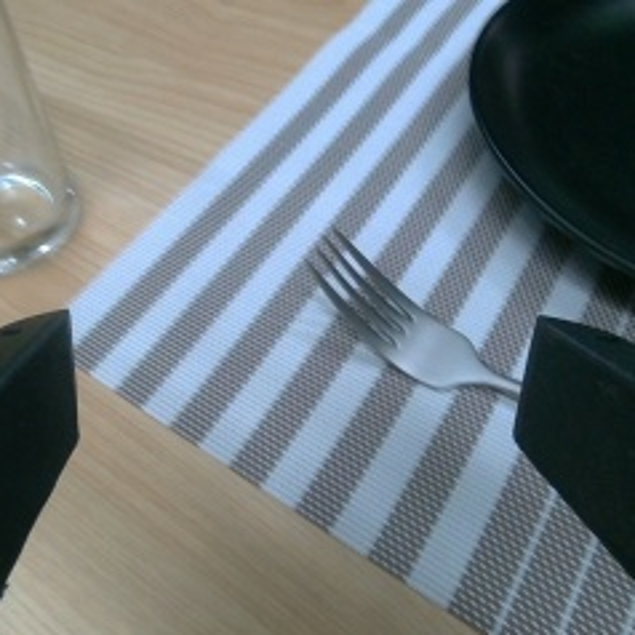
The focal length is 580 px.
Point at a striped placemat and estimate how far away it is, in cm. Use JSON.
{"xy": [209, 334], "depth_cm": 19.7}
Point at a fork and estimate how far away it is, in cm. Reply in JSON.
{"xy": [412, 340], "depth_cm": 18.6}
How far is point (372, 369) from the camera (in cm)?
18.5
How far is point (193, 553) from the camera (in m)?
0.159
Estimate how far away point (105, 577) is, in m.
0.157
